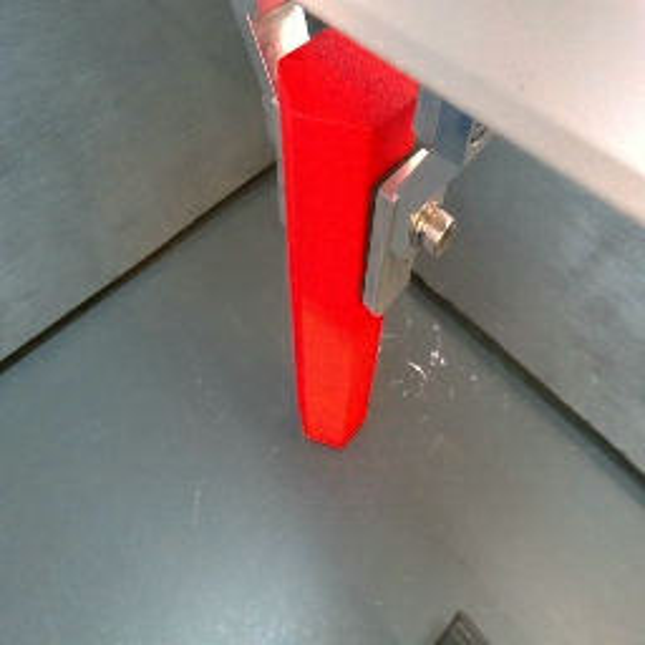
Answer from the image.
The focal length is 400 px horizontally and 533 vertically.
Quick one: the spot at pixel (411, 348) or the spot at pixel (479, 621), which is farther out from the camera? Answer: the spot at pixel (411, 348)
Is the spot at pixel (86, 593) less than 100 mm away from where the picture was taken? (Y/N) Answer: N
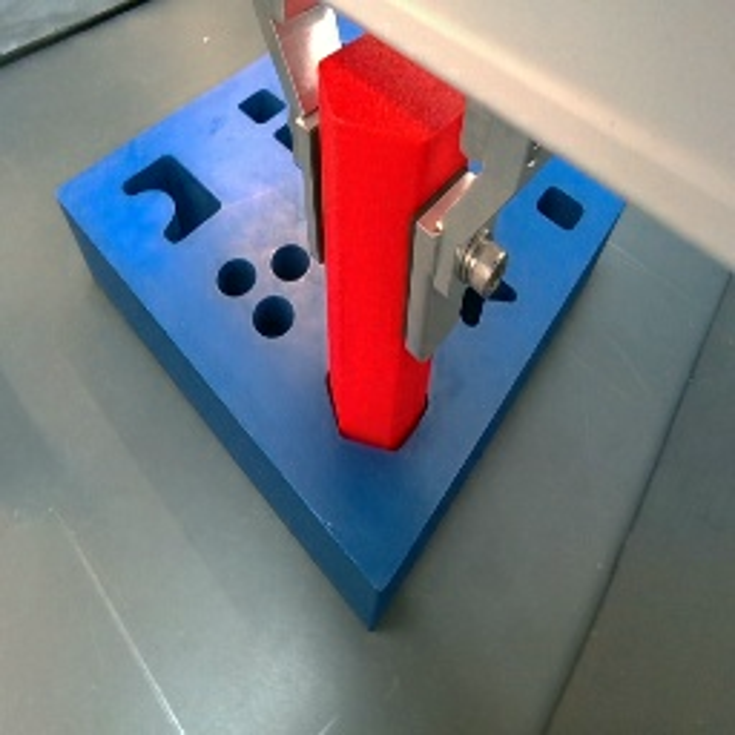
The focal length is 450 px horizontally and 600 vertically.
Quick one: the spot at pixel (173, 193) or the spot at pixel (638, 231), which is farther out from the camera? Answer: the spot at pixel (638, 231)
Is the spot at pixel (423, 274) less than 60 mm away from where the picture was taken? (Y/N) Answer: N
